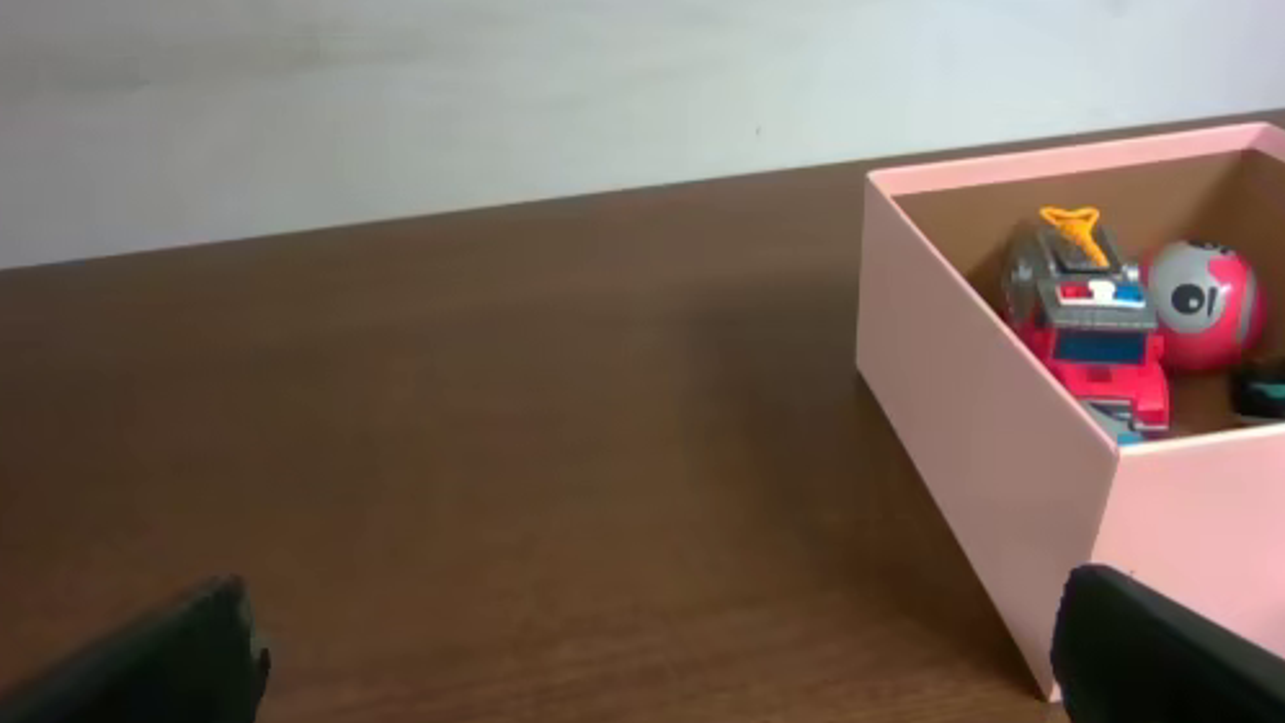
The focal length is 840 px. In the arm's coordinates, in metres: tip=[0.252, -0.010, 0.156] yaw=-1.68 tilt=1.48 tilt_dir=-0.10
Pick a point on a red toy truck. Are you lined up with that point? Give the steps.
Red toy truck: pixel (1072, 290)
Spot straight below the gripper: below the image
Offset right in the image ≈ 0.154 m
Offset up in the image ≈ 0.221 m
Image right, in the arm's axes = (cos(yaw), sin(yaw)) = (cos(-1.68), sin(-1.68)) = (-0.109, -0.994)
Image up, in the arm's axes = (-sin(yaw), cos(yaw)) = (0.994, -0.109)
Move = offset right × image right + offset up × image up = 0.154 × (-0.109, -0.994) + 0.221 × (0.994, -0.109) = (0.203, -0.177) m
Target = tip + move = (0.252, -0.010) + (0.203, -0.177) = (0.455, -0.187) m
Length of the move = √(0.203² + (-0.177)²) = 0.269 m
Lined up (within 0.02 m)? 0.269 ≥ 0.02, so no
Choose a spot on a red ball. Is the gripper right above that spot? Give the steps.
Red ball: pixel (1198, 277)
Spot straight below the gripper: below the image
Offset right in the image ≈ 0.222 m
Offset up in the image ≈ 0.251 m
Image right, in the arm's axes = (cos(yaw), sin(yaw)) = (cos(-1.68), sin(-1.68)) = (-0.109, -0.994)
Image up, in the arm's axes = (-sin(yaw), cos(yaw)) = (0.994, -0.109)
Move = offset right × image right + offset up × image up = 0.222 × (-0.109, -0.994) + 0.251 × (0.994, -0.109) = (0.225, -0.248) m
Target = tip + move = (0.252, -0.010) + (0.225, -0.248) = (0.477, -0.258) m
Length of the move = √(0.225² + (-0.248)²) = 0.335 m
Lined up (within 0.02 m)? 0.335 ≥ 0.02, so no
